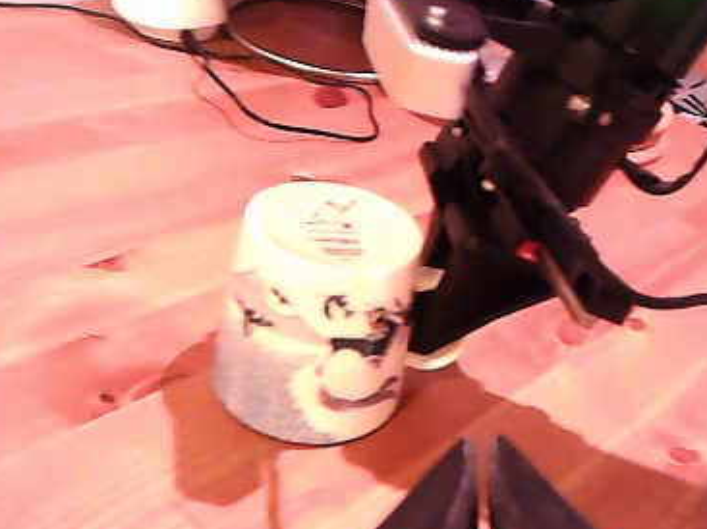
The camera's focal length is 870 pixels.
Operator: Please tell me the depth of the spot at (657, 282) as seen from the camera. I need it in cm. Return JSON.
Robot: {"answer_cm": 52.7}
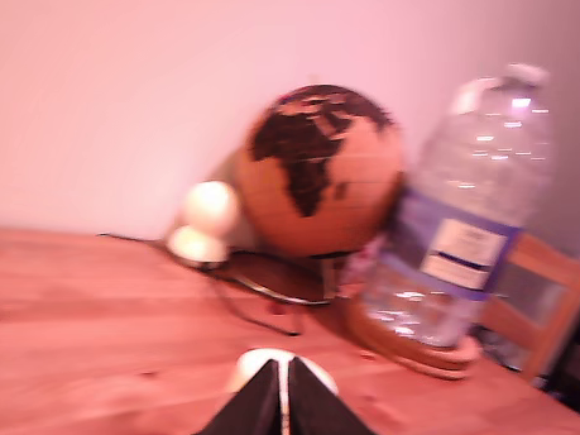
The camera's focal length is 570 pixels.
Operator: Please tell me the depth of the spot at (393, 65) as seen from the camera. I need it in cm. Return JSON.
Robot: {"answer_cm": 100.4}
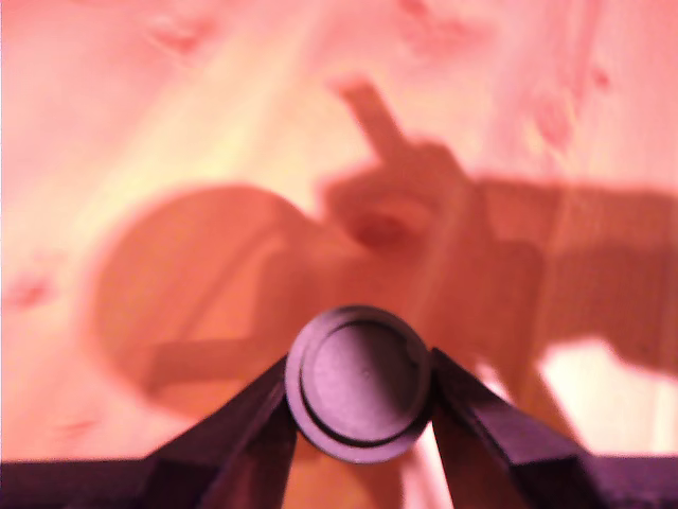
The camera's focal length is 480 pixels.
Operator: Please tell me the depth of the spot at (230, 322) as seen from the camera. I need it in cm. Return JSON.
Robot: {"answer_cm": 18.0}
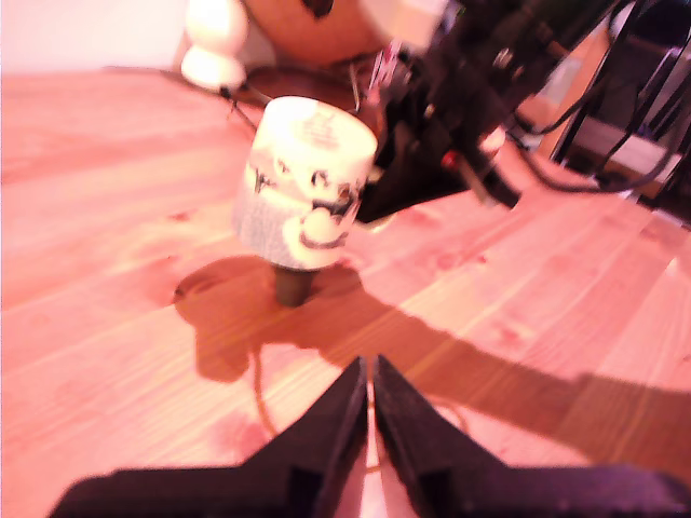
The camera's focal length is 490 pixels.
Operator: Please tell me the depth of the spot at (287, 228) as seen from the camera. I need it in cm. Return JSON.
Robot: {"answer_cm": 29.6}
